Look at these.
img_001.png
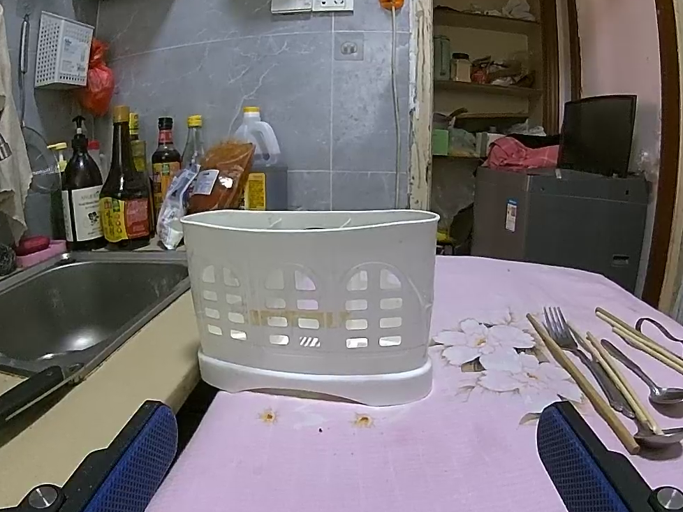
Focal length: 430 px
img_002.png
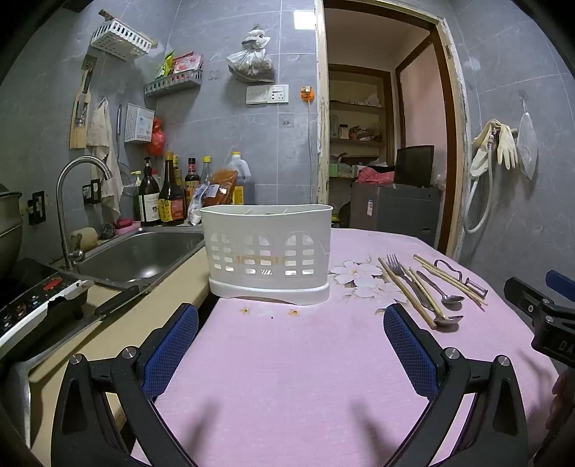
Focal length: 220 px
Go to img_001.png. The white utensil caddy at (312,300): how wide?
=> 17.7 centimeters
